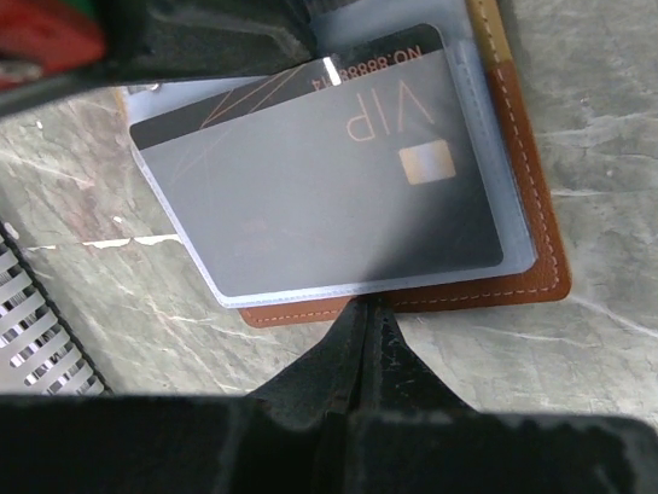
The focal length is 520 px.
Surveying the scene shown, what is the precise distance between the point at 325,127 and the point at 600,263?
0.232ft

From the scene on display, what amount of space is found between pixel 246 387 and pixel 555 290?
0.416 ft

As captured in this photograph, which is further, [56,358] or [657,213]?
[56,358]

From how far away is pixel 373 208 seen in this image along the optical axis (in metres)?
0.122

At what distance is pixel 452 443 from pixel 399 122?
8.6 centimetres

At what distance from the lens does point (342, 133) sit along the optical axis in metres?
0.115

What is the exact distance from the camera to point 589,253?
11.4 centimetres

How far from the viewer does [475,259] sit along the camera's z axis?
11.8cm

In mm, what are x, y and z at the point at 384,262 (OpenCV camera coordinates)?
(14, 4, 129)

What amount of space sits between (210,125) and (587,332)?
10.6cm

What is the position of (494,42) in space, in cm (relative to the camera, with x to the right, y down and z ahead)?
(3.2, -4.0, 9.8)

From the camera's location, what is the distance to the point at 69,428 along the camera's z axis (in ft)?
0.115

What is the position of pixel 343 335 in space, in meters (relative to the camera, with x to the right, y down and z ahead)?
(0.003, 0.019, 0.111)

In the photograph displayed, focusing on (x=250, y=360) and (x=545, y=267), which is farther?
(x=250, y=360)

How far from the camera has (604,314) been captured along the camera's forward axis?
0.396 feet

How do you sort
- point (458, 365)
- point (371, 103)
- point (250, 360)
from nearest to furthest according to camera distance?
point (371, 103), point (458, 365), point (250, 360)

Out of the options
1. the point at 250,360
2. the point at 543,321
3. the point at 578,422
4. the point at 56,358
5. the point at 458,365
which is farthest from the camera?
the point at 56,358

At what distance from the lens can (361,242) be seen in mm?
128

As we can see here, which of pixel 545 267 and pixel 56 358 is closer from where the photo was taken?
pixel 545 267

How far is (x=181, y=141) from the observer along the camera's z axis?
13.5 centimetres

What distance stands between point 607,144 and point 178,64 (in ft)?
0.273

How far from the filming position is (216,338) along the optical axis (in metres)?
0.196

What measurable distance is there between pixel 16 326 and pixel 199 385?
0.074 metres
